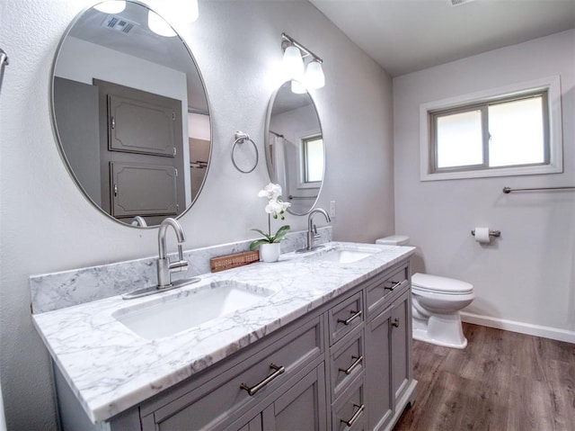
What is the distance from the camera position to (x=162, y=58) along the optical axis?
3.59ft

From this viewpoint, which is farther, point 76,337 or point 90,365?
point 76,337

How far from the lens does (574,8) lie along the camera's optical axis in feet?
6.37

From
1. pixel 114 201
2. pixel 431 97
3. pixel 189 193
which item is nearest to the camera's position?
pixel 114 201

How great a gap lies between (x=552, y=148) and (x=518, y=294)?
1.23m

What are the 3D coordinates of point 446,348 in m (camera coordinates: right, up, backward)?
(1.21, -1.01, -2.17)

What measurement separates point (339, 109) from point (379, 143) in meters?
0.78

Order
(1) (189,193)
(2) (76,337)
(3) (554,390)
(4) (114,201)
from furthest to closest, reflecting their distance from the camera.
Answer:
(3) (554,390), (1) (189,193), (4) (114,201), (2) (76,337)

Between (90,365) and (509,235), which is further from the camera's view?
(509,235)

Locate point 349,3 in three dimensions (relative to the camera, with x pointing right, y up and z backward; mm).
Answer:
(403, 1388, -1873)

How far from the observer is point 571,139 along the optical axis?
7.25ft

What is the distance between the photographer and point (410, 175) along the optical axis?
2.95 meters

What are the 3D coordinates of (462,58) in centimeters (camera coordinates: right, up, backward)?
(160, 144, -262)

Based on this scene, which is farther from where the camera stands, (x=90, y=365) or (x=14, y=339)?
(x=14, y=339)

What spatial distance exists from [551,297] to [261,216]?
8.23ft

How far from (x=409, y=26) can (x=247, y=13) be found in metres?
1.38

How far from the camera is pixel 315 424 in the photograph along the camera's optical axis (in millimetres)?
855

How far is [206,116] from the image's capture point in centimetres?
122

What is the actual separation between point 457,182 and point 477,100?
75 cm

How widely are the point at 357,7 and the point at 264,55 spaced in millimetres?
893

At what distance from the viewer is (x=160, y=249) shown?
37.0 inches

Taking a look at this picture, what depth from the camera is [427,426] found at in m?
1.44

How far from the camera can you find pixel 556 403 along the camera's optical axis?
1548mm
